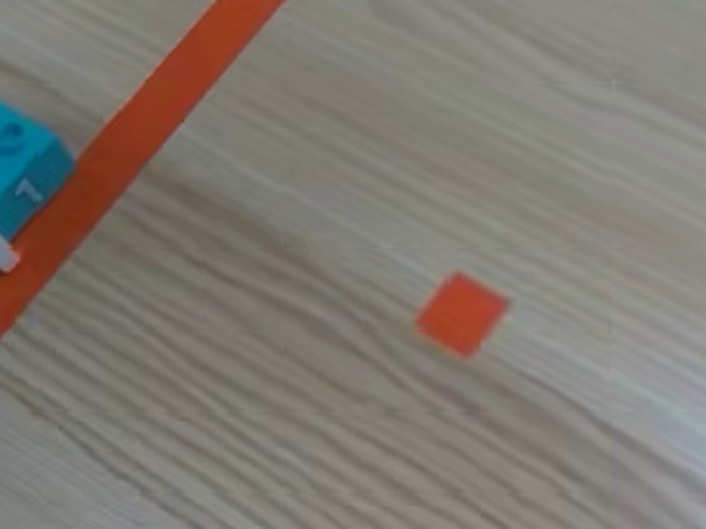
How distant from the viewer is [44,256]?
0.987 feet

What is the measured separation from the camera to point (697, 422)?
0.844 feet

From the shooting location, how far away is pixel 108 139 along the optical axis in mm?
313

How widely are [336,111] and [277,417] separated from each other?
9.5 cm

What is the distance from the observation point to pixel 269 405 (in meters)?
0.275

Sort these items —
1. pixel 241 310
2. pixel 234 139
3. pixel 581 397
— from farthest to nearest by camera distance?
pixel 234 139, pixel 241 310, pixel 581 397

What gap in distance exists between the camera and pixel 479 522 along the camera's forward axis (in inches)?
10.09

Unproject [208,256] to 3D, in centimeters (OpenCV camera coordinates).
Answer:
(-4.1, -0.2, 29.4)

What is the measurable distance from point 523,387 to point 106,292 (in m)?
0.121

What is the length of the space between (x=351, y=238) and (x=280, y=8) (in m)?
0.085

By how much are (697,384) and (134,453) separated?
0.150 m

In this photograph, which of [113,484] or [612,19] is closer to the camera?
[113,484]

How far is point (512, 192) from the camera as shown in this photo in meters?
0.289

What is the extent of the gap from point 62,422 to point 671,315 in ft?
0.549

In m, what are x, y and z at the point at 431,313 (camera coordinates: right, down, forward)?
(0.022, 0.013, 0.278)

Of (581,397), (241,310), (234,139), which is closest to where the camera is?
(581,397)

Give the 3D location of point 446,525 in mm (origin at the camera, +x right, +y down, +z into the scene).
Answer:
(24, 66, 257)

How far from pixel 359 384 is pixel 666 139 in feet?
0.378

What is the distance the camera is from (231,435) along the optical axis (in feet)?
0.897

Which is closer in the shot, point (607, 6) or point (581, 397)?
point (581, 397)

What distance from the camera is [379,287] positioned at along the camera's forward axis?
0.930ft

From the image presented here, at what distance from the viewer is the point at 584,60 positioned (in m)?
0.302
